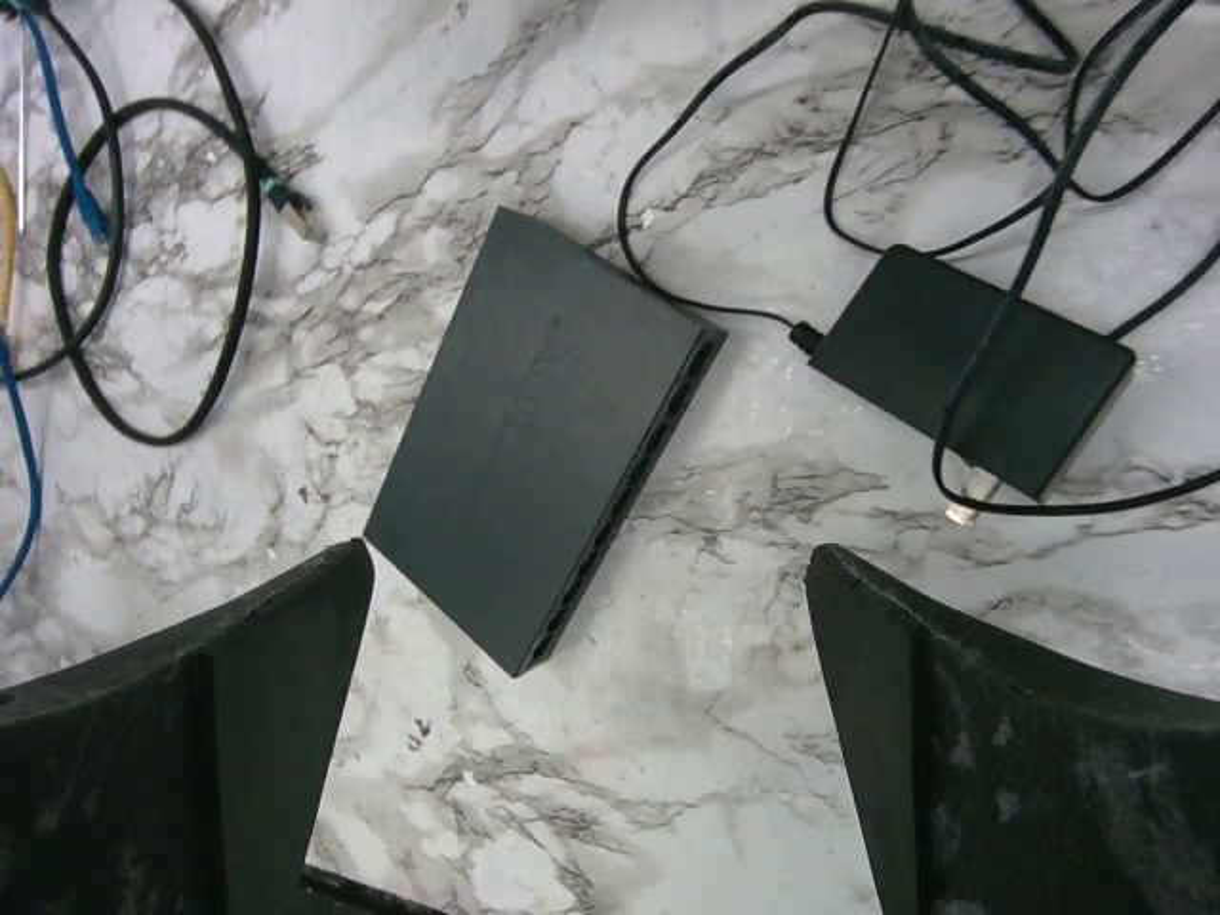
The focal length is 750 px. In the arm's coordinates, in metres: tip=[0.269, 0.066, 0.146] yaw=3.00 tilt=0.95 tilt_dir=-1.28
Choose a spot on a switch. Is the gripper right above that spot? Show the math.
Switch: pixel (534, 458)
Going straight down, the gripper lands at: (791, 502)
Error right in the picture ≈ -0.091 m
Error up in the picture ≈ 0.016 m
Picture right, in the arm's axes = (cos(yaw), sin(yaw)) = (cos(3.00), sin(3.00)) = (-0.990, 0.141)
Picture up, in the arm's axes = (-sin(yaw), cos(yaw)) = (-0.141, -0.990)
Move = error right · picture right + error up · picture up = -0.091 · (-0.990, 0.141) + 0.016 · (-0.141, -0.990) = (0.088, -0.029) m
Target = tip + move = (0.269, 0.066) + (0.088, -0.029) = (0.357, 0.037) m
Length of the move = √(0.088² + (-0.029)²) = 0.093 m
Lined up (within 0.02 m)? 0.093 ≥ 0.02, so no
